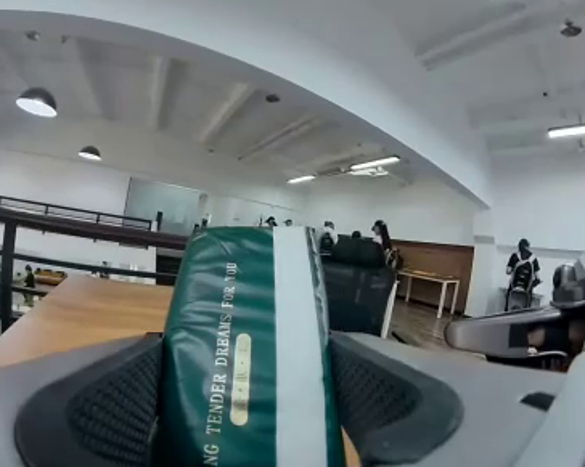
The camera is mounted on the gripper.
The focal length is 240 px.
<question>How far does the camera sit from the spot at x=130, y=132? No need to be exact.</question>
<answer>In camera coordinates, the spot at x=130, y=132 has a depth of 17 feet.</answer>
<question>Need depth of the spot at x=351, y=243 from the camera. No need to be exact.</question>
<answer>The camera is separated from the spot at x=351, y=243 by 5 feet.</answer>
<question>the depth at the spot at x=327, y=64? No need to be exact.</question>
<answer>The z-distance from the camera to the spot at x=327, y=64 is 6 feet.</answer>
